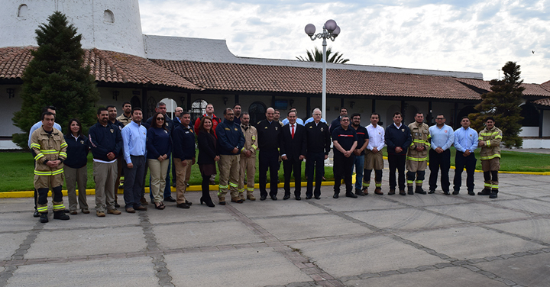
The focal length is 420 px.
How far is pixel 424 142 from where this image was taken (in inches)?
391

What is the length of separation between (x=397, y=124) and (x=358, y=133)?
39.7 inches

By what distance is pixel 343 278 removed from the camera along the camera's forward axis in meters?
4.62

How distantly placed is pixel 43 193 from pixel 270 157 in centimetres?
441

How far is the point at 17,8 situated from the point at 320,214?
22086 millimetres

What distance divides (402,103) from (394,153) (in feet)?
69.0

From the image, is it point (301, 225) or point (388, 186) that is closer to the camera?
point (301, 225)

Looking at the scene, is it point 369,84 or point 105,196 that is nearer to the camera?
point 105,196

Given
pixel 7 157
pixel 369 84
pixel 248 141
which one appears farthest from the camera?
pixel 369 84

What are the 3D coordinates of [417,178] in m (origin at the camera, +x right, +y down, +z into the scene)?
(3.44, 0.86, 10.14)

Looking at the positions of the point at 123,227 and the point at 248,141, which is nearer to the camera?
the point at 123,227

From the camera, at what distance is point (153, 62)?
25.8 m

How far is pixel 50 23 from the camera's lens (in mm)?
14984

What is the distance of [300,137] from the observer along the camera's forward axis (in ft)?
30.8

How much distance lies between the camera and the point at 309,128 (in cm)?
943

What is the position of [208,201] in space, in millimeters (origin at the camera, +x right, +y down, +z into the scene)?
(-1320, 1152, 8398)

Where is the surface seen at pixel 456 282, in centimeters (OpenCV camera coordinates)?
(196, 150, 454)

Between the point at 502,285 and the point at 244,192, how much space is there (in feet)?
22.4

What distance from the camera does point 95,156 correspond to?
7.41 metres

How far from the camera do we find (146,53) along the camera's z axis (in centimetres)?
2620

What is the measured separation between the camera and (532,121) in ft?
108

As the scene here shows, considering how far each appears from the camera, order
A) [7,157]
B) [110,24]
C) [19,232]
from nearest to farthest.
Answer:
[19,232] < [7,157] < [110,24]

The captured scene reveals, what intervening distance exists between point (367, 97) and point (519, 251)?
22.5m
